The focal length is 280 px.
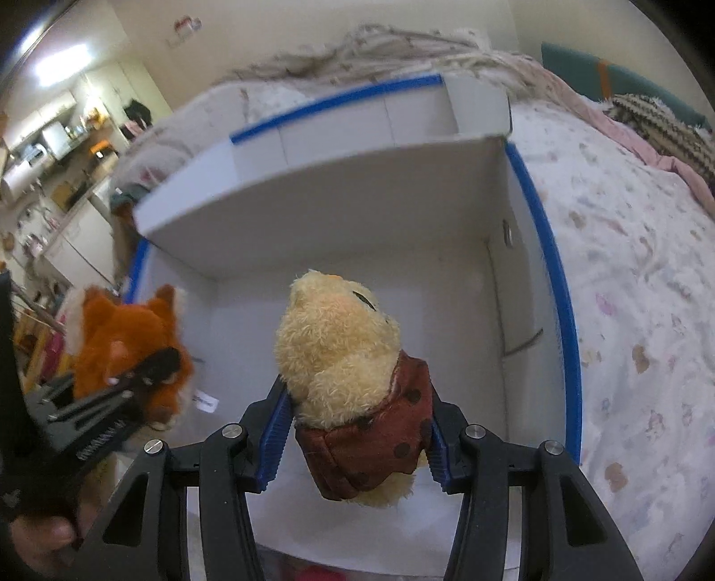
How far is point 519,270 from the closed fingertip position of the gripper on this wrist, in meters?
0.13

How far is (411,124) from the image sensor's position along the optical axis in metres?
0.30

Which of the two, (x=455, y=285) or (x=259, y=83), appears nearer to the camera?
(x=455, y=285)

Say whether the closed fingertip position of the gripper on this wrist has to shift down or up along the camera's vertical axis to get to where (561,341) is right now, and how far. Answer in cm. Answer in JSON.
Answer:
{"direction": "up", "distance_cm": 2.3}

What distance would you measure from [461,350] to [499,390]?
47 millimetres

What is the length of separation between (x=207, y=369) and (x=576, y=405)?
1.126 ft

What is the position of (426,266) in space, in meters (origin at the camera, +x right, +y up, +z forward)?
(0.065, 0.041, 0.246)

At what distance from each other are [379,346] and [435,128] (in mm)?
336

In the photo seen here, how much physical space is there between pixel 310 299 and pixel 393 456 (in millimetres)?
68

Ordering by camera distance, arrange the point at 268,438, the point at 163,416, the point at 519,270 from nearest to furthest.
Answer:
the point at 268,438, the point at 163,416, the point at 519,270

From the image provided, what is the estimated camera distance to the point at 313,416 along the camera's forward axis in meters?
0.10

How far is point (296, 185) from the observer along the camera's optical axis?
0.18 m

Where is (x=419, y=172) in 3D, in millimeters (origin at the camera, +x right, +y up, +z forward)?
(43, 92, 163)

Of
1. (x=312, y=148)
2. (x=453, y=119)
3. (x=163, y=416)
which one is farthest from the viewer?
(x=312, y=148)

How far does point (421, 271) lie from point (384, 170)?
10.8 centimetres

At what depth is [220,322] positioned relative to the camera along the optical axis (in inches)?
12.04

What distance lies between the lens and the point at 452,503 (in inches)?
6.60

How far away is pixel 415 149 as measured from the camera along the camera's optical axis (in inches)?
5.73

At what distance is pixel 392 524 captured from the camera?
0.563 ft

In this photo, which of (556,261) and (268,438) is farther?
(556,261)

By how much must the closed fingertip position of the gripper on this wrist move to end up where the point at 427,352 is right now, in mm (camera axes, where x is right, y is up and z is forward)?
(59, 1, 93)

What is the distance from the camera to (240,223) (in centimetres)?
21.6

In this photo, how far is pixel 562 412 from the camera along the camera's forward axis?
0.09 meters

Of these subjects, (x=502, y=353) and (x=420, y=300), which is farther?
(x=420, y=300)

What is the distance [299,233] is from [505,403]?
0.747 ft

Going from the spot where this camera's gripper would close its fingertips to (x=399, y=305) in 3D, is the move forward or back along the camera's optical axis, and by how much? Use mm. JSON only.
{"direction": "forward", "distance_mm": 114}

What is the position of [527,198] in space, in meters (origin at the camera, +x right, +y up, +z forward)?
(0.090, 0.058, 0.115)
